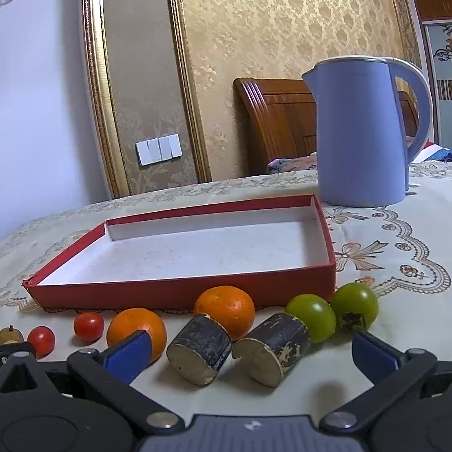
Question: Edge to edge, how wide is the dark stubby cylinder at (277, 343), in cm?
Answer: Somewhere near 3.1 cm.

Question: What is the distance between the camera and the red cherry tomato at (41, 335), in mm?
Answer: Approximately 207 mm.

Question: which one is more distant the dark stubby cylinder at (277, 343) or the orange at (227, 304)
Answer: I think the orange.

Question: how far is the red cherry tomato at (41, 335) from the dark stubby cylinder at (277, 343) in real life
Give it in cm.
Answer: The distance is about 19.8 cm.

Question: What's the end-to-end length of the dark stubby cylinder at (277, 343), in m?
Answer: I'd put the dark stubby cylinder at (277, 343) at 0.044 m.

